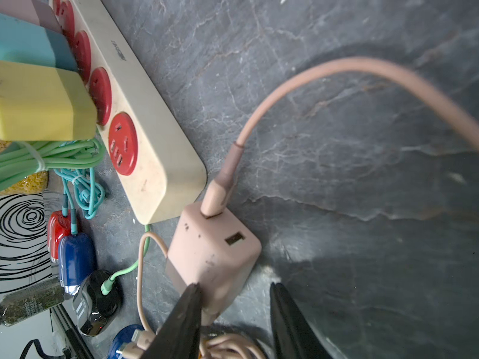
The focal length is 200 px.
Which side of the scuffed cream power strip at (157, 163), left or right from the camera's view, can a gripper come in from sideways with no risk of bumping the pink charger at (33, 11)? Answer: right
Switching this landscape shot to portrait by rotating it 90 degrees to the left, is the scuffed cream power strip below or above the yellow charger at (43, 107)? Answer: above
